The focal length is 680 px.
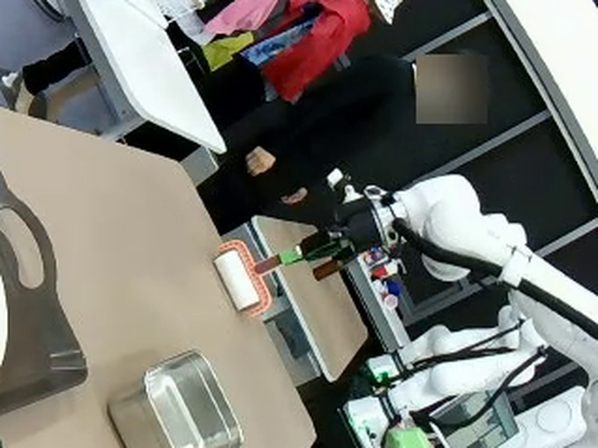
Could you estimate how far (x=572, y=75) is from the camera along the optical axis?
12.299 ft

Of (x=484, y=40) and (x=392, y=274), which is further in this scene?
(x=392, y=274)

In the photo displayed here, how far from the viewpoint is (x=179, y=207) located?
113.6 centimetres

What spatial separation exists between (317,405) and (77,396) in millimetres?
1593

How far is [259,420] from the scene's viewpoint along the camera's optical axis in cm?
100.3

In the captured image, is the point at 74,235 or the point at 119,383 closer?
the point at 119,383

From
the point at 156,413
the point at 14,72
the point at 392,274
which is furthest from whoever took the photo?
the point at 392,274

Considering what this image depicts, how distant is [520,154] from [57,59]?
2.669 meters

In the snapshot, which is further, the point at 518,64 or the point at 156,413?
the point at 518,64

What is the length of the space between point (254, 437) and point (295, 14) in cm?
242.7

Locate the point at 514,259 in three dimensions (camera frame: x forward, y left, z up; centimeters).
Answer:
(96.7, -31.7, -4.9)

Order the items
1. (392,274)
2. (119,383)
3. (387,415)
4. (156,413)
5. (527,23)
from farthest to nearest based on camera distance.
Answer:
(392,274), (527,23), (387,415), (119,383), (156,413)

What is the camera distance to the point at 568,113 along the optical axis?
12.417 ft

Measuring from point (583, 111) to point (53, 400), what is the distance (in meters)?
3.793

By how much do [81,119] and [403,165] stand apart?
2037 mm

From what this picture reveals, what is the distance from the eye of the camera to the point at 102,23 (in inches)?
54.79

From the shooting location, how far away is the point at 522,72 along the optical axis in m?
3.934

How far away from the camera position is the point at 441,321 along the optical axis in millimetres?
4632

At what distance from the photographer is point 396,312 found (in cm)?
454.5

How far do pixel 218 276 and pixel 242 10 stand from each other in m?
1.490

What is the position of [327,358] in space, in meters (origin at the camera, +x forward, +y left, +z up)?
(2.131, -0.095, -0.424)

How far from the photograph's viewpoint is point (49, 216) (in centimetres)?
70.7

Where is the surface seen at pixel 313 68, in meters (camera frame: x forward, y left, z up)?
(2.990, -0.078, 0.690)
